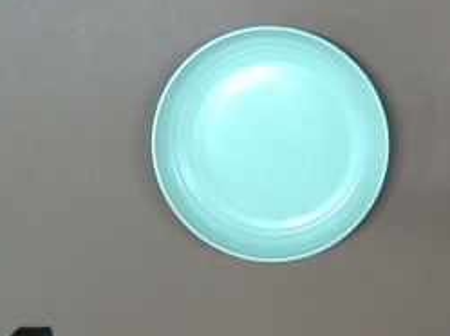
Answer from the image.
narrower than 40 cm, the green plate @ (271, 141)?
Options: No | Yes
Yes
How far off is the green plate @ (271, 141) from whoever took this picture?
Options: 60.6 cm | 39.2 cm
60.6 cm
